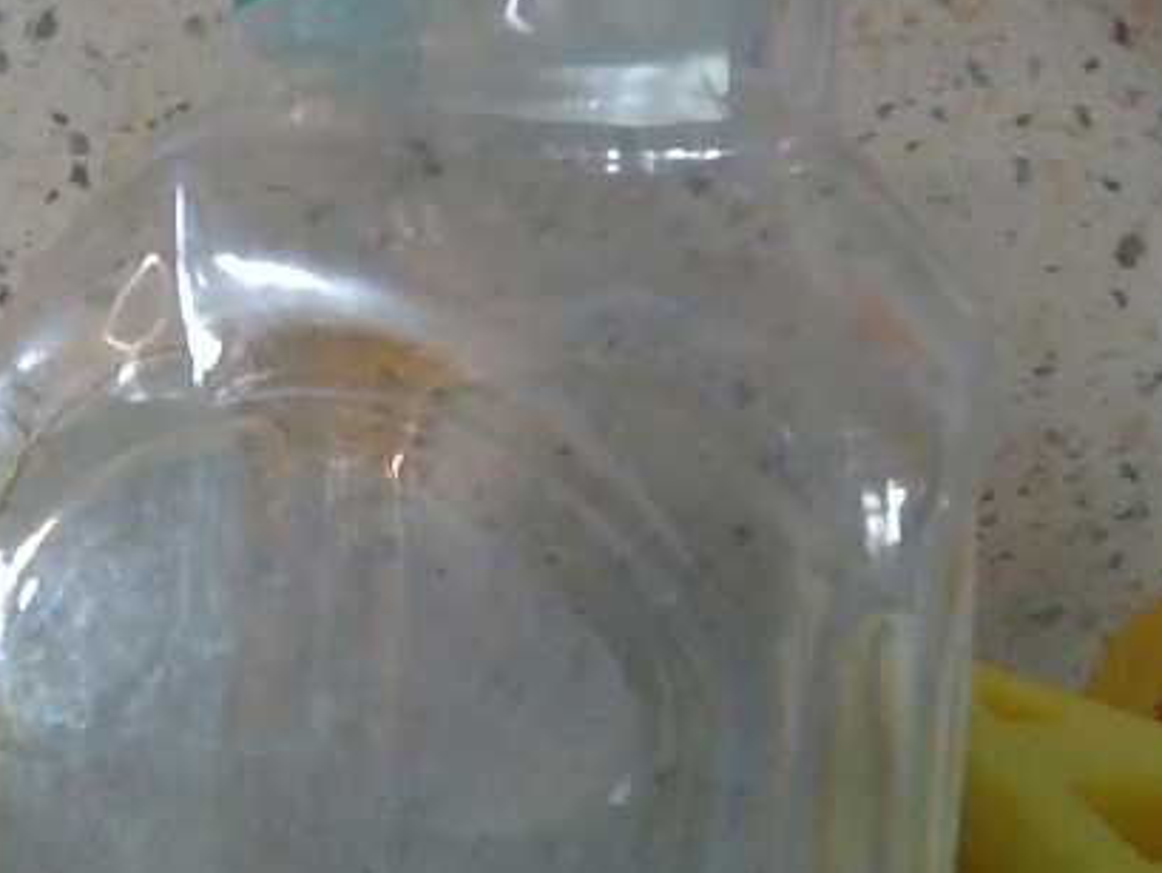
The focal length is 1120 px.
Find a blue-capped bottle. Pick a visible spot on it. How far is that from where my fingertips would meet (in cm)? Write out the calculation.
Where the fingertips would meet: pixel (446, 720), depth ≈ 9.3 cm
Blue-capped bottle: pixel (455, 550), depth ≈ 6.7 cm
Ahead = object depth - fingertip depth = 6.7 - 9.3 = -2.6 cm
Right of the fingertips ≈ 0.0 cm
Down from the fingertips ≈ -2.0 cm
Straight-line distance = sqrt(ahead^2 + right^2 + down^2) = sqrt((-2.6)^2 + 0.0^2 + (-2.0)^2) = 3.3 cm
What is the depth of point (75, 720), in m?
0.065
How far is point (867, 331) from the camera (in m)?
0.114
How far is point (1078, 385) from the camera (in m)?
0.119
